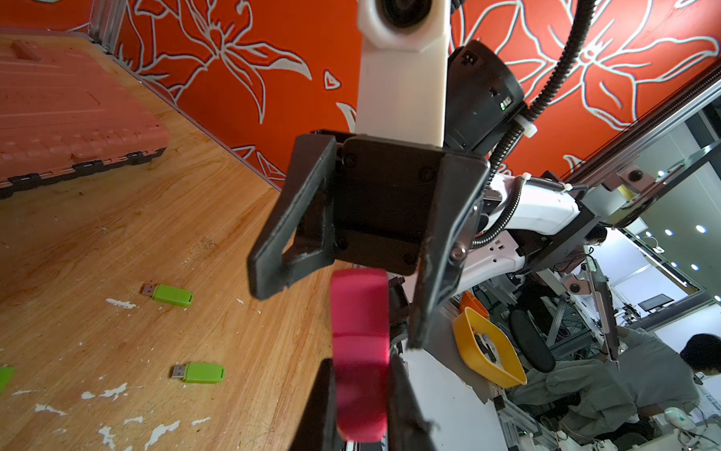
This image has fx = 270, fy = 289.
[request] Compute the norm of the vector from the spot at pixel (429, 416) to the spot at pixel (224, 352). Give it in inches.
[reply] My estimate is 16.1 inches.
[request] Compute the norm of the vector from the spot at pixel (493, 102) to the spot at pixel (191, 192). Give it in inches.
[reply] My estimate is 19.5 inches.
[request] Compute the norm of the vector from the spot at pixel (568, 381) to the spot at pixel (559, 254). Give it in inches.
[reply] My estimate is 94.2 inches.
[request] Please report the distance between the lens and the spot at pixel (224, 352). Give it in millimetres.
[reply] 367 millimetres.
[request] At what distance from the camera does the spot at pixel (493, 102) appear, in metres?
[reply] The spot at pixel (493, 102) sits about 0.207 metres away.
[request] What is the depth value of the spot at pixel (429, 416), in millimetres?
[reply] That's 540 millimetres.
